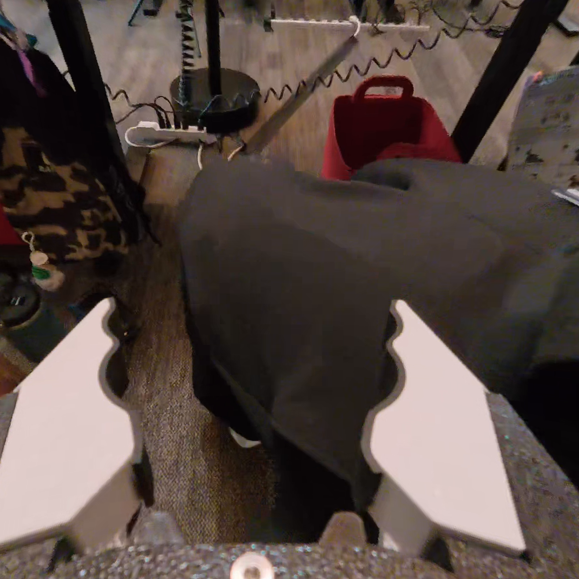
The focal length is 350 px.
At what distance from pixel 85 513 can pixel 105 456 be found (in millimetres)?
12

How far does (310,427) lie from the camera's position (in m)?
0.19

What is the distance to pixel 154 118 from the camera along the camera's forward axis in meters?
1.54

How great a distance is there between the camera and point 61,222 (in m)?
0.81

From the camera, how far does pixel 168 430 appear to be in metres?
0.76

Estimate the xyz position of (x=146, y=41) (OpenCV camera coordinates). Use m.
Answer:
(-0.767, -1.258, 1.956)

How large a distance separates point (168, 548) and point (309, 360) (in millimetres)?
160

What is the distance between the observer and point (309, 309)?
0.21 meters

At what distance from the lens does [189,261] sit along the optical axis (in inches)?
10.38

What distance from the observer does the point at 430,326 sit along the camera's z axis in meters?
0.18

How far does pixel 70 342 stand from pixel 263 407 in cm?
15.1

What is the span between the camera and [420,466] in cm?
6.9

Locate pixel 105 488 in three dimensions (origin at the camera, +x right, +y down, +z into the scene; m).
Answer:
(-0.034, 0.037, 0.057)

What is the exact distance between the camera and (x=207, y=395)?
1.680ft

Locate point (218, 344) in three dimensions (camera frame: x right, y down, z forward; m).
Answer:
(-0.054, 0.043, 0.252)
